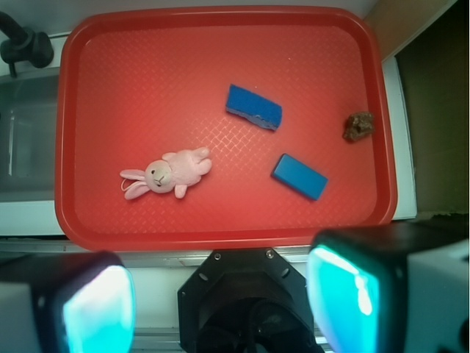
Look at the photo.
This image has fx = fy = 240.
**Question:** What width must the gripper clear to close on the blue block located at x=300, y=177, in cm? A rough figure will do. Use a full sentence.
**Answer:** A gripper closing on the blue block located at x=300, y=177 needs an opening of about 3 centimetres.

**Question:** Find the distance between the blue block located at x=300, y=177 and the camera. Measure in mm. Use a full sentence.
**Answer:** The blue block located at x=300, y=177 lies at roughly 291 millimetres from the camera.

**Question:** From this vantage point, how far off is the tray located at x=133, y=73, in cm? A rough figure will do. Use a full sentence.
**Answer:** In this image, the depth of the tray located at x=133, y=73 is roughly 31 centimetres.

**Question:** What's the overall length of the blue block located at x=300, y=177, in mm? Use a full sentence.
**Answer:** The longest side of the blue block located at x=300, y=177 is approximately 66 millimetres.

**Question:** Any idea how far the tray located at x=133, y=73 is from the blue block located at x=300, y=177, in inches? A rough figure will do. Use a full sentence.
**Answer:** The distance of the tray located at x=133, y=73 from the blue block located at x=300, y=177 is about 10 inches.

